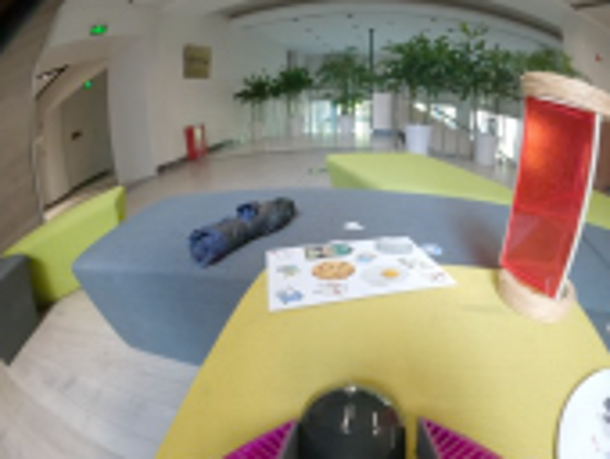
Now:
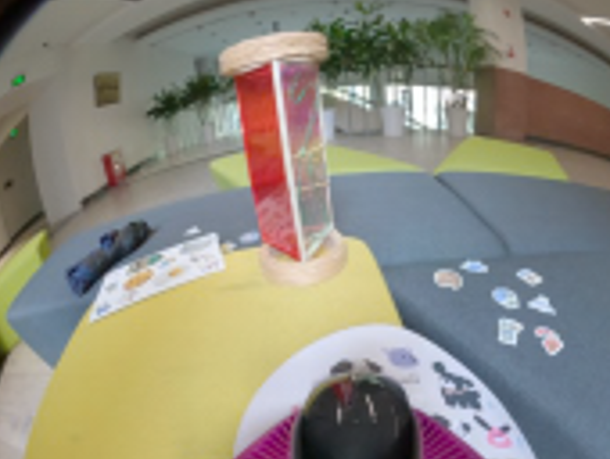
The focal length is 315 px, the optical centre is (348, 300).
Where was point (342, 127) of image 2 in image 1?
[436, 146]
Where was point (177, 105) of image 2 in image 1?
[267, 93]
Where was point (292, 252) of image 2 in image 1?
[545, 288]
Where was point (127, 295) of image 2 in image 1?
[327, 287]
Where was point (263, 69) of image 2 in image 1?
[579, 114]
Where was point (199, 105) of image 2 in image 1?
[289, 97]
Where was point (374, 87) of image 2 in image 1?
[464, 111]
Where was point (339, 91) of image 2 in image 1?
[432, 109]
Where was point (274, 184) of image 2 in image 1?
[557, 221]
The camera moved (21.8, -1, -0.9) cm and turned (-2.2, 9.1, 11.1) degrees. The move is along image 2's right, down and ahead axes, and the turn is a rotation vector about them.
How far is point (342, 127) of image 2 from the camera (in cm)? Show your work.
In image 1: (436, 146)
Lens distortion: too large to triangulate
Depth ≈ 422.6 cm
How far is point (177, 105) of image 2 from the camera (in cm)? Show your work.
In image 1: (267, 93)
Lens distortion: too large to triangulate
Depth ≈ 464.9 cm
